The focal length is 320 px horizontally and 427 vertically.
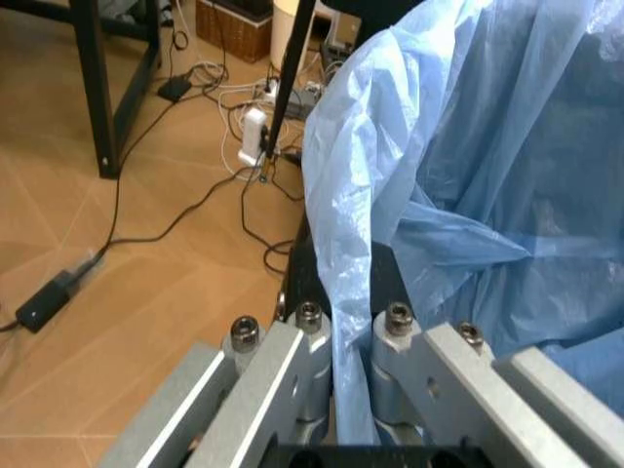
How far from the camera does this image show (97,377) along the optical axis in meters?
0.71

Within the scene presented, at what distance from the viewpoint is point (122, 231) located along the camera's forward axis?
95.6 cm

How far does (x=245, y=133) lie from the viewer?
1.25m

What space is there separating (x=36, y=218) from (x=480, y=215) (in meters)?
1.15

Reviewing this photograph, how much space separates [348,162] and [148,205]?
42.79 inches

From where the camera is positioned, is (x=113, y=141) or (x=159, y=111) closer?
(x=113, y=141)

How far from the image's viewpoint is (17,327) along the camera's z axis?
0.73m

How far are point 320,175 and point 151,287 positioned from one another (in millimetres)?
898

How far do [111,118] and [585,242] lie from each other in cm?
115.3

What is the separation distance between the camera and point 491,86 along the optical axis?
151mm

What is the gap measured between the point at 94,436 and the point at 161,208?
0.55 m

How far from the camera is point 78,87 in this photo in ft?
4.27

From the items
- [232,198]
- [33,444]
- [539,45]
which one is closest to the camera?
[539,45]

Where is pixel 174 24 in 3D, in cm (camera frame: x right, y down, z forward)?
(-82.0, -93.2, 186.4)

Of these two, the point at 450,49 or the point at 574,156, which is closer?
the point at 450,49

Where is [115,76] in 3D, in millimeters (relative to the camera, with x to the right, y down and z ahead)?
(-897, -538, 1426)

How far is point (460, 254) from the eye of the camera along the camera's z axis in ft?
0.62

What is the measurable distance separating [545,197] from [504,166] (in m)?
0.03

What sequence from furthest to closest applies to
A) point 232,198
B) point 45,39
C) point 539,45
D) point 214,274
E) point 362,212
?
point 45,39
point 232,198
point 214,274
point 539,45
point 362,212

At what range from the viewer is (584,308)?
16.8 centimetres

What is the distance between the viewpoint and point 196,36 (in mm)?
1860

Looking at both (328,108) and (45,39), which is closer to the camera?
(328,108)

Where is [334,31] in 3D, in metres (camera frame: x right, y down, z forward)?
(0.153, -0.989, 2.057)
